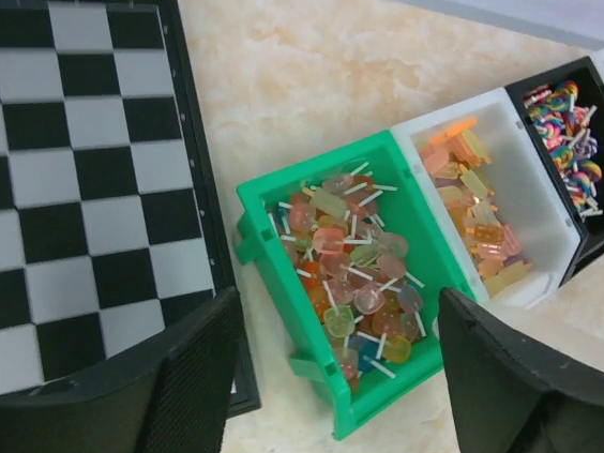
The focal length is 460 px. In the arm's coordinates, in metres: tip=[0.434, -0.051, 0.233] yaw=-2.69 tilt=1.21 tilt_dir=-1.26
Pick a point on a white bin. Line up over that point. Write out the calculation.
White bin: at (532, 213)
Spot straight below the gripper: (245, 348)
Offset right in the image ≈ 0.229 m
Offset up in the image ≈ 0.115 m
Image right, in the arm's axes = (cos(yaw), sin(yaw)) = (cos(-2.69), sin(-2.69)) = (-0.900, -0.436)
Image up, in the arm's axes = (-sin(yaw), cos(yaw)) = (0.436, -0.900)
Move = offset right × image right + offset up × image up = 0.229 × (-0.900, -0.436) + 0.115 × (0.436, -0.900) = (-0.156, -0.203) m
Goal = tip + move = (0.434, -0.051) + (-0.156, -0.203) = (0.278, -0.254) m
Length of the move = √((-0.156)² + (-0.203)²) = 0.256 m
Lined up to begin with (within 0.02 m)? 0.256 ≥ 0.02, so no
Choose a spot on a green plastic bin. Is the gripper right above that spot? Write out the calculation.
Green plastic bin: at (407, 215)
Spot straight below the gripper: (245, 348)
Offset right in the image ≈ 0.101 m
Offset up in the image ≈ 0.092 m
Image right, in the arm's axes = (cos(yaw), sin(yaw)) = (cos(-2.69), sin(-2.69)) = (-0.900, -0.436)
Image up, in the arm's axes = (-sin(yaw), cos(yaw)) = (0.436, -0.900)
Move = offset right × image right + offset up × image up = 0.101 × (-0.900, -0.436) + 0.092 × (0.436, -0.900) = (-0.051, -0.127) m
Goal = tip + move = (0.434, -0.051) + (-0.051, -0.127) = (0.383, -0.178) m
Length of the move = √((-0.051)² + (-0.127)²) = 0.137 m
Lined up (within 0.02 m)? 0.137 ≥ 0.02, so no
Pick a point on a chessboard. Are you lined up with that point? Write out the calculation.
Chessboard: at (54, 251)
Spot straight below the gripper: (245, 348)
Offset right in the image ≈ -0.125 m
Offset up in the image ≈ 0.053 m
Image right, in the arm's axes = (cos(yaw), sin(yaw)) = (cos(-2.69), sin(-2.69)) = (-0.900, -0.436)
Image up, in the arm's axes = (-sin(yaw), cos(yaw)) = (0.436, -0.900)
Move = offset right × image right + offset up × image up = -0.125 × (-0.900, -0.436) + 0.053 × (0.436, -0.900) = (0.136, 0.007) m
Goal = tip + move = (0.434, -0.051) + (0.136, 0.007) = (0.570, -0.044) m
Length of the move = √(0.136² + 0.007²) = 0.136 m
Lined up (within 0.02 m)? 0.136 ≥ 0.02, so no
